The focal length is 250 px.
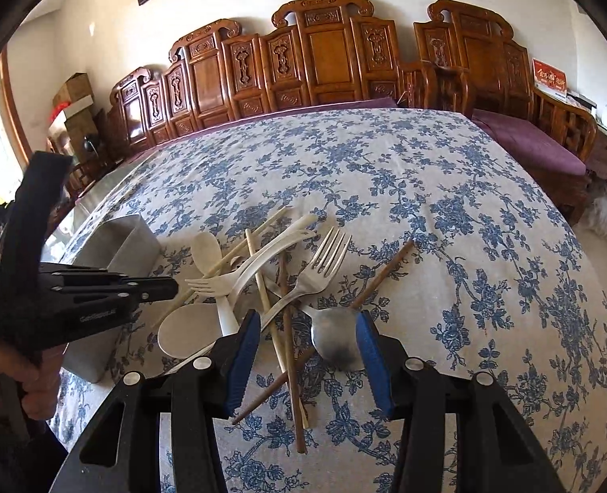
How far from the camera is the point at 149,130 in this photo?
4.466 feet

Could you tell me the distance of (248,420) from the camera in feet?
0.432

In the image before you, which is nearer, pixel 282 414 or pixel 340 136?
pixel 282 414

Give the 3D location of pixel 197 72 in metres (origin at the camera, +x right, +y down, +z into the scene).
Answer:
(-0.639, -1.052, 1.106)

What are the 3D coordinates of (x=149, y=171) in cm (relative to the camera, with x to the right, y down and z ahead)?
(-42.4, -21.0, 56.1)

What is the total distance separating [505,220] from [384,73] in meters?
1.120

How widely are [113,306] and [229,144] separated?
1.680 ft

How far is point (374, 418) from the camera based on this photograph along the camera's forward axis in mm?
120

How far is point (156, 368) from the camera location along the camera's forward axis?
0.548 ft

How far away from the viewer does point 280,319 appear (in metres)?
0.185

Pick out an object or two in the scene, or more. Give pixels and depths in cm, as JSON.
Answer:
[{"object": "metal spoon", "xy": [337, 338], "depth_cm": 15.5}]

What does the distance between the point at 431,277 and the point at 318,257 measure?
0.101 m

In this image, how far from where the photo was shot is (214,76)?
1111 mm

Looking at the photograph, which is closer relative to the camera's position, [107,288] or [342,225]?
[107,288]

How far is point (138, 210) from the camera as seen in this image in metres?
0.402

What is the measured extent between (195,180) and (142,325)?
0.296 m

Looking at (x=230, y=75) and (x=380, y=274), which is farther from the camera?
(x=230, y=75)

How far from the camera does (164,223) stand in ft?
1.094
